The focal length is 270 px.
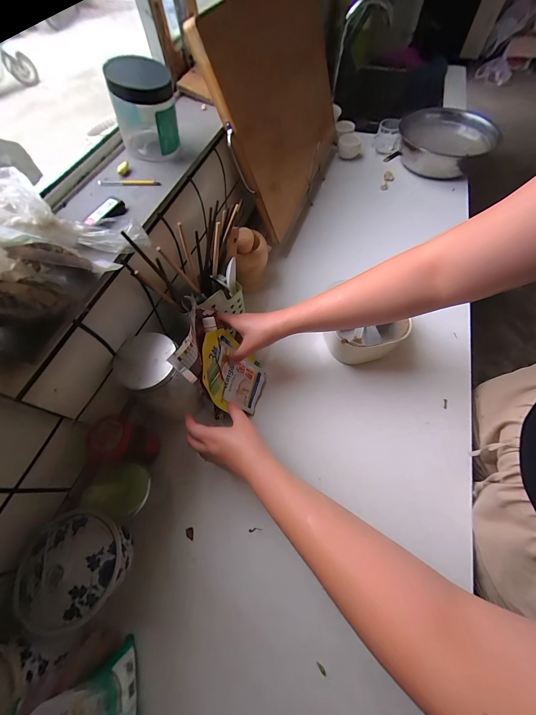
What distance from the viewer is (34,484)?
36.6 centimetres

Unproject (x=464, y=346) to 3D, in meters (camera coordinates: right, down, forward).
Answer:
(0.402, -0.022, 0.548)

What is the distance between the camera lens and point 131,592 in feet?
1.241

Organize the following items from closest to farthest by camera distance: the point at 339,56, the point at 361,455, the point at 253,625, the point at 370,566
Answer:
the point at 370,566 < the point at 253,625 < the point at 361,455 < the point at 339,56

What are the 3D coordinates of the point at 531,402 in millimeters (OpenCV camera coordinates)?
(343, 59, 347)

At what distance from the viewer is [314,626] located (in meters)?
0.369

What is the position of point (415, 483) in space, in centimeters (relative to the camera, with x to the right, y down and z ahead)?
(24.8, 21.2, 45.0)

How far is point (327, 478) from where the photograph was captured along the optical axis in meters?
0.455

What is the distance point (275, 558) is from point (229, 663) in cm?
13.1

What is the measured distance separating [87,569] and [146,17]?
0.836m

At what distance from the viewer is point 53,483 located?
0.381 meters

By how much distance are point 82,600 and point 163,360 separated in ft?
0.963

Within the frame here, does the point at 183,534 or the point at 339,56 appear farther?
the point at 339,56

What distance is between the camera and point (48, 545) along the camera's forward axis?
0.331m

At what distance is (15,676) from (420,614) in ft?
1.296

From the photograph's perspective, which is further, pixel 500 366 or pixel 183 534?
pixel 500 366

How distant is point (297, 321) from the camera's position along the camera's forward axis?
407 millimetres

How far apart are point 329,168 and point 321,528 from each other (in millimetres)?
949

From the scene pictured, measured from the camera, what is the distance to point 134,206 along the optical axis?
36.7 centimetres

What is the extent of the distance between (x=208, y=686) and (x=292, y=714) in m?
0.110

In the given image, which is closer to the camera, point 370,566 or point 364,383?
point 370,566

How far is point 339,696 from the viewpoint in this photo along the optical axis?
0.335 metres

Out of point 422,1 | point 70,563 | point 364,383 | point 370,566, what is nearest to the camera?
point 370,566
